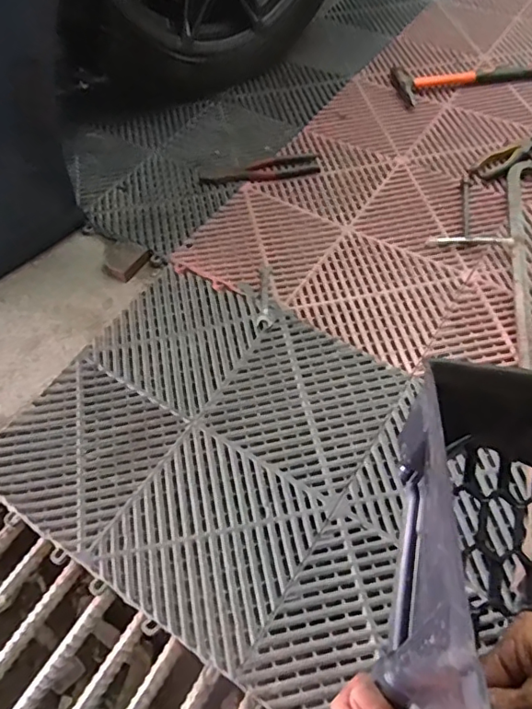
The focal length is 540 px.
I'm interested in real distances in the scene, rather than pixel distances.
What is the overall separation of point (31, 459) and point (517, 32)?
4.424 feet

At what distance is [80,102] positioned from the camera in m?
0.835

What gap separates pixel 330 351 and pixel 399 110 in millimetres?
612

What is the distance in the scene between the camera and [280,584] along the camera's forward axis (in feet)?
1.837

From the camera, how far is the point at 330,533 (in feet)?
1.926

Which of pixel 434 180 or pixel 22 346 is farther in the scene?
pixel 434 180

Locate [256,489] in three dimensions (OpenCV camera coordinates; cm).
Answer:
(-1.1, 15.5, 62.3)

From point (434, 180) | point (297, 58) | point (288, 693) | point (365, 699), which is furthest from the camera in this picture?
point (297, 58)

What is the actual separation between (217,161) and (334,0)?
0.739 meters

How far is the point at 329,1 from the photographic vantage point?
137.5 cm

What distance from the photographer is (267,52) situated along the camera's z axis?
113.7cm

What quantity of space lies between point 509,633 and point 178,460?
0.396m

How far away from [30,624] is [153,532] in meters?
0.153

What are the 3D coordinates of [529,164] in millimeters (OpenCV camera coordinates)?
(443, -319, 909)

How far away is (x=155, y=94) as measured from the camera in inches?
40.37

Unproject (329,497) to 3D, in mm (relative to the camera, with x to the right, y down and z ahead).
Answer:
(72, 161, 608)

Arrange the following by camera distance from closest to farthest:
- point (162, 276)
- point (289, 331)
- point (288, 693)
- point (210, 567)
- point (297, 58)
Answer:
point (288, 693)
point (210, 567)
point (289, 331)
point (162, 276)
point (297, 58)

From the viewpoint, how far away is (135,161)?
3.248 feet

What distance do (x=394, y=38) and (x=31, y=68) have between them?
908 millimetres

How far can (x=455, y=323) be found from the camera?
744 mm

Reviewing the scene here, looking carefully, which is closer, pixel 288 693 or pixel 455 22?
pixel 288 693

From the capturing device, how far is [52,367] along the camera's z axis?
29.42 inches

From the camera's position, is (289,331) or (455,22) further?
(455,22)
